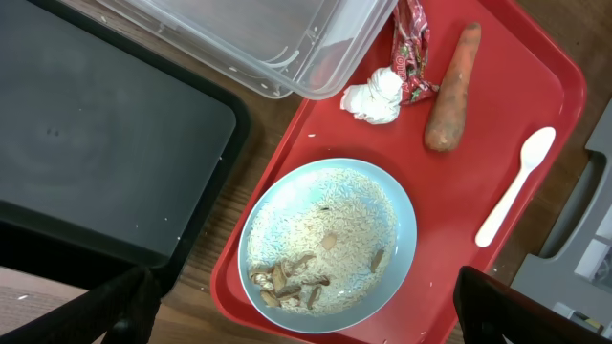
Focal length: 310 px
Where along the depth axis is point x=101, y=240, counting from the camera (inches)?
10 inches
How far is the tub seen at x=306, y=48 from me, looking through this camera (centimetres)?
27 centimetres
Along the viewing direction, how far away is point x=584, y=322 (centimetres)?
34 centimetres
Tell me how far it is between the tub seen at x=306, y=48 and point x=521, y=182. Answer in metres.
0.30 metres
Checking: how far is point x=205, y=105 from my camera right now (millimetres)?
265 millimetres
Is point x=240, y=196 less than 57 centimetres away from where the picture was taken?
yes
